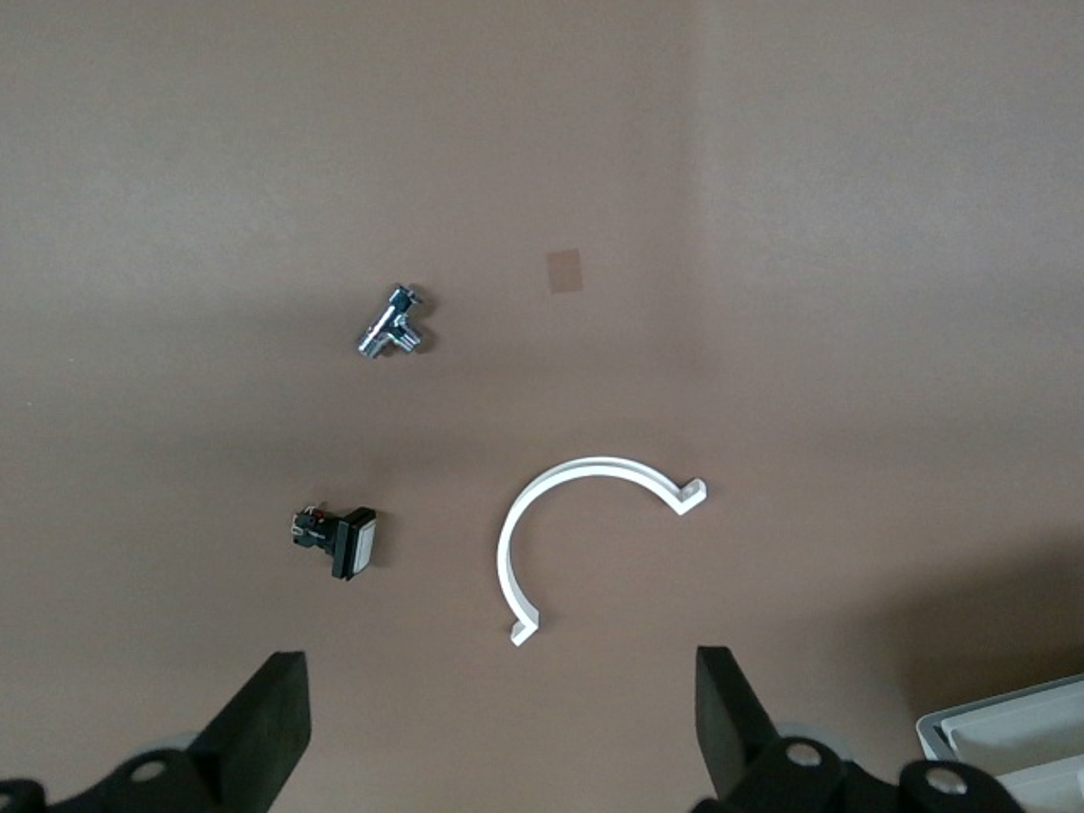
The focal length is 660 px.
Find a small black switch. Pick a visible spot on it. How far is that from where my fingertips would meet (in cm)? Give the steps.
Where the fingertips would meet: pixel (506, 662), depth ≈ 16.4 cm
Small black switch: pixel (339, 537), depth ≈ 51.1 cm
Forward = object depth − fingertip depth = 51.1 − 16.4 = 34.7 cm
Right of the fingertips ≈ -15.2 cm
Down from the fingertips ≈ 3.4 cm
Straight-line distance = √(forward² + right² + down²) = √(34.7² + (-15.2)² + 3.4²) = 38.0 cm
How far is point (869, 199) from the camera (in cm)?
45.5
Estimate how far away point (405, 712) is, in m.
0.58
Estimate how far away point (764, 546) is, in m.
0.52
